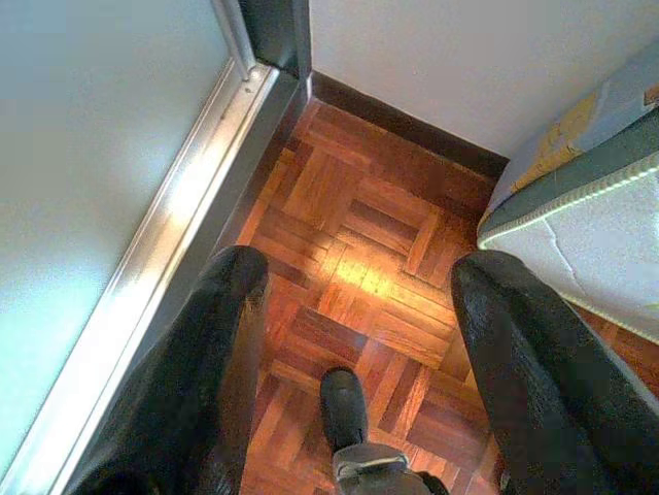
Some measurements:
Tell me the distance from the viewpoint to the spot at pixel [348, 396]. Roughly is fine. 64 centimetres
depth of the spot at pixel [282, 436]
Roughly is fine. 67 centimetres
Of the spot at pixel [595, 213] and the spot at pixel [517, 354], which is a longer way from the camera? the spot at pixel [595, 213]
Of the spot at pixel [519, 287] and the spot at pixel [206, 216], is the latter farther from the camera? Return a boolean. true
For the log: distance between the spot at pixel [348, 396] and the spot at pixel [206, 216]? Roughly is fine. 35 centimetres
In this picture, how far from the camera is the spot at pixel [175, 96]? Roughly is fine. 49 centimetres
